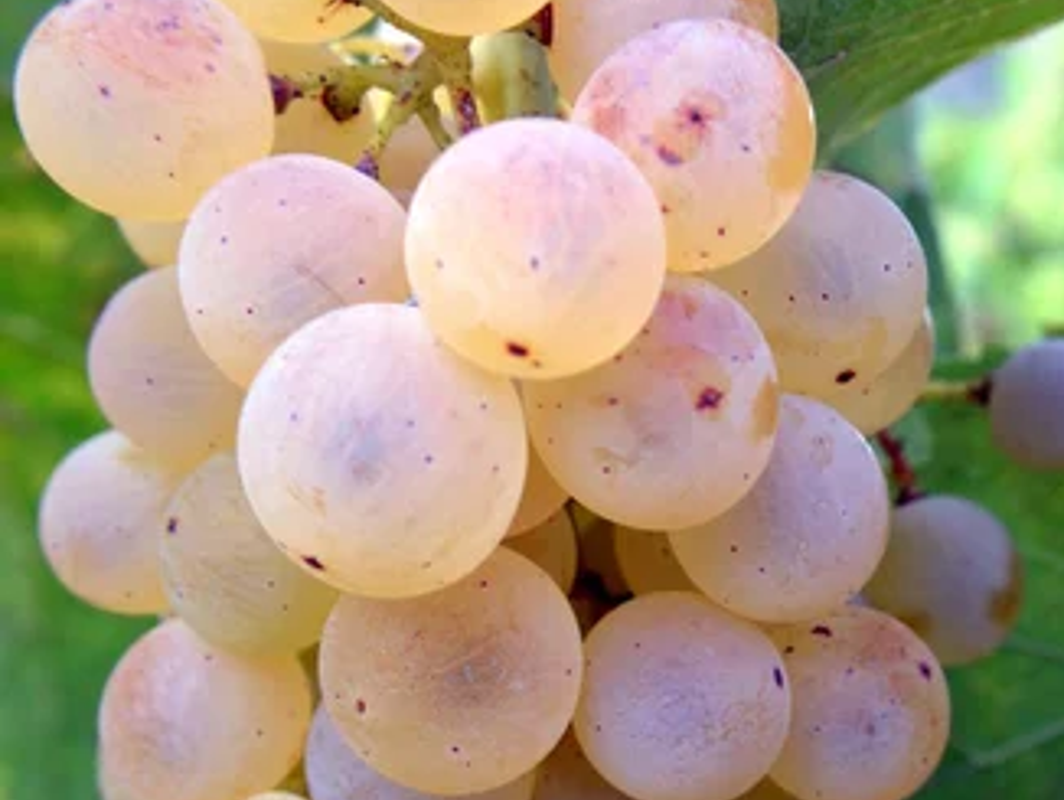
**Would the pink-tinged grape at (380,452) make it through a 3.1 centimeters-wide passage? Yes or no?**
yes

**Tell me the distance between the camera and the pink-tinged grape at (380,452). Roughly is fine.**
16 centimeters

